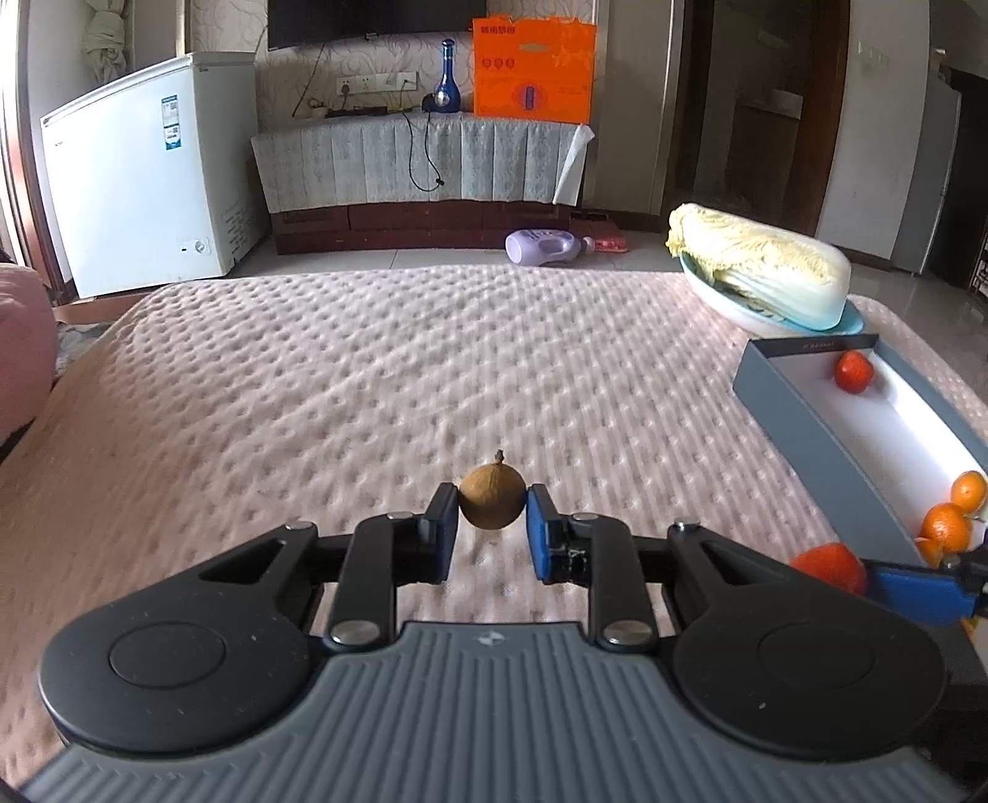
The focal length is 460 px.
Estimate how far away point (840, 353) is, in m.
0.302
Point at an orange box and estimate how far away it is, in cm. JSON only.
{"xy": [533, 68], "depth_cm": 128.1}
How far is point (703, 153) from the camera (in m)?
2.846
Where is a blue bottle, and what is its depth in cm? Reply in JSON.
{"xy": [447, 93], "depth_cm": 154.7}
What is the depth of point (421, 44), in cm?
151.8
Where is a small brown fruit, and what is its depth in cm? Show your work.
Pixel: (492, 491)
Opposite edges: (466, 517), (519, 474)
Span in the image = sqrt((519 - 466)**2 + (517 - 474)**2) = 68 px
True span ~ 2.3 cm
Distance from the camera = focal length * true span / span in the image = 460 * 2.3 / 68 = 15.6 cm
